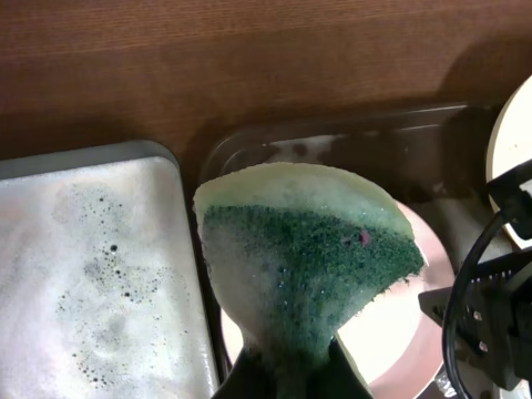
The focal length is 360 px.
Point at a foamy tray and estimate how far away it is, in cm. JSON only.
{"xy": [69, 270], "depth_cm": 26.8}
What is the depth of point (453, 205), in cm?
30.9
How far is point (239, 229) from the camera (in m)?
0.079
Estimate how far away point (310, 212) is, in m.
0.077
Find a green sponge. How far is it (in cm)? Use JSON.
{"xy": [306, 233], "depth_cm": 7.6}
